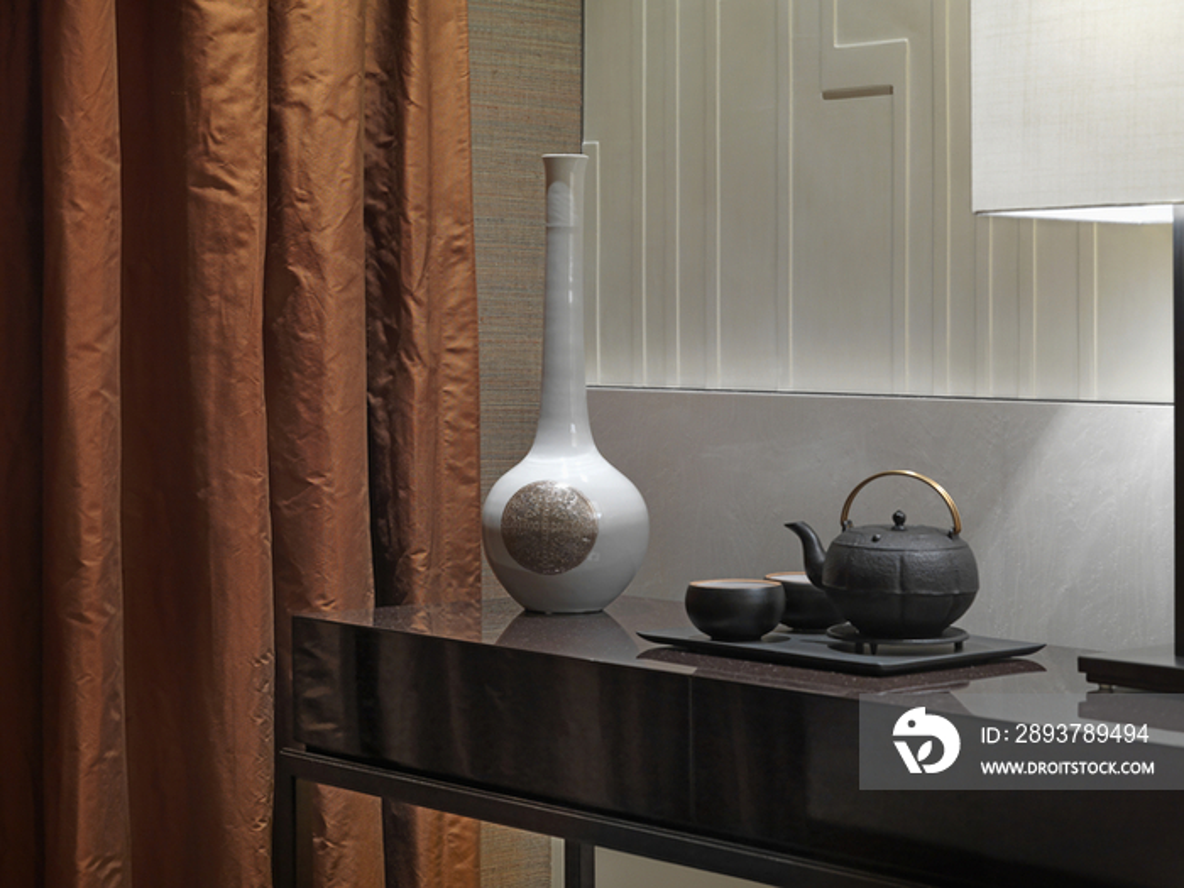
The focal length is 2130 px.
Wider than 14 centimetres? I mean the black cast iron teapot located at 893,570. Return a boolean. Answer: true
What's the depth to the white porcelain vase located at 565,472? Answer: 227 centimetres
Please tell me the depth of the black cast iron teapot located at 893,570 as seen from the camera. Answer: 195 centimetres
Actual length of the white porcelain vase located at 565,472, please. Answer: 49 centimetres
